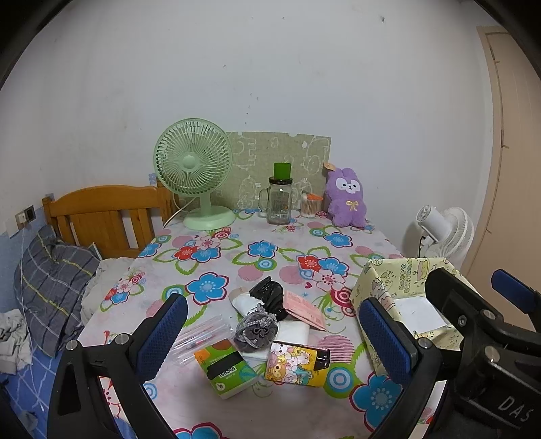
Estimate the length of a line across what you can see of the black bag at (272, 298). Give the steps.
True size ~ 4.1 cm
Endpoints: (264, 307), (283, 287)
Size in pixels = sqrt((283 - 264)**2 + (307 - 287)**2) = 28 px
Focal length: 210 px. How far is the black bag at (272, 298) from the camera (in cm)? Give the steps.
Distance = focal length * true size / size in pixels = 210 * 4.1 / 28 = 30.7 cm
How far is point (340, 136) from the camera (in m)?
0.665
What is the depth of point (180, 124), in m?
0.429
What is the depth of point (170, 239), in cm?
53.8
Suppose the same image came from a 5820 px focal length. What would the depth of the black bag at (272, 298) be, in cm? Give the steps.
Distance = focal length * true size / size in pixels = 5820 * 4.1 / 28 = 852.2 cm
